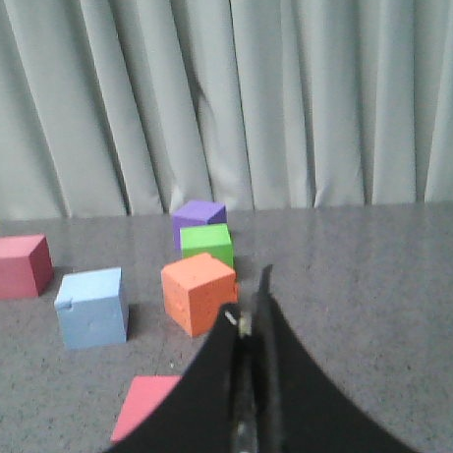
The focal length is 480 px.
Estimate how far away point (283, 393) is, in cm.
7.5
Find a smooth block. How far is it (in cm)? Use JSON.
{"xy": [91, 306], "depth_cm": 49.4}
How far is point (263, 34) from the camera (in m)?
0.73
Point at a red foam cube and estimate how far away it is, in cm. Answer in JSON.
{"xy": [148, 391], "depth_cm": 36.3}
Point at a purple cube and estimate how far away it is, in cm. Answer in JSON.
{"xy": [197, 212], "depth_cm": 68.9}
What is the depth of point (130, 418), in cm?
34.0
